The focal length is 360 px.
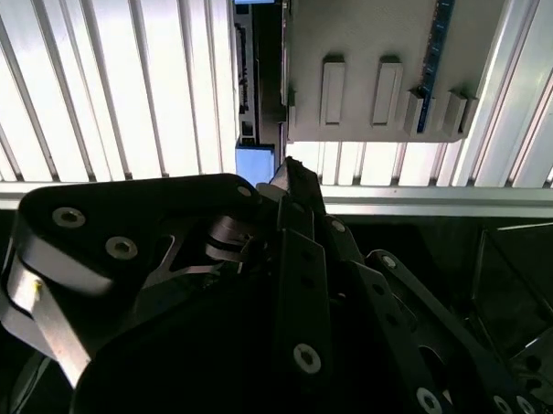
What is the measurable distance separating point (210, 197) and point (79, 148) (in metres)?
0.317

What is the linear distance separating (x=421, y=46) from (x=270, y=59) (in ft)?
0.623

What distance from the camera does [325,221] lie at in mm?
129

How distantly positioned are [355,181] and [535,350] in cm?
137.9

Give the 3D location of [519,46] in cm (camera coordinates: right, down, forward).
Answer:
(20.2, -13.4, 30.2)

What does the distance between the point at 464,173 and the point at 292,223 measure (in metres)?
0.317

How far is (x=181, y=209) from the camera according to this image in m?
0.097

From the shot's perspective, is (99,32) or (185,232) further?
(99,32)

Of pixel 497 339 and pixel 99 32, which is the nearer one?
pixel 99 32

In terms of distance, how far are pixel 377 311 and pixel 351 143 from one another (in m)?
0.285

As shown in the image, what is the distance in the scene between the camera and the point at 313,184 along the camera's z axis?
0.153m

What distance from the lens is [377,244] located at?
1304 millimetres

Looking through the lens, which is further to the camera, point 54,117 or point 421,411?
point 54,117

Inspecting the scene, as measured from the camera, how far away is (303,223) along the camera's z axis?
0.117 m

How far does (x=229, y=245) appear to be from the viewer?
114 mm

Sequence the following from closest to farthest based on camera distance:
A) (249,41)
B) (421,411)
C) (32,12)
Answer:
(421,411) < (249,41) < (32,12)

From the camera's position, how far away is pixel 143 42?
30.6 centimetres

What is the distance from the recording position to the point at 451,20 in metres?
0.284

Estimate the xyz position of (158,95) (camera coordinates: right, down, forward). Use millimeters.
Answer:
(-109, -103, 331)

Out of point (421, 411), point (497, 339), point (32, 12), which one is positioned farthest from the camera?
point (497, 339)

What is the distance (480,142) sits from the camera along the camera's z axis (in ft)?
1.149

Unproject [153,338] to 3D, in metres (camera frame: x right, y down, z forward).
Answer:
(-0.023, 0.024, 0.065)

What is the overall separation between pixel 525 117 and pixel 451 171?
77mm
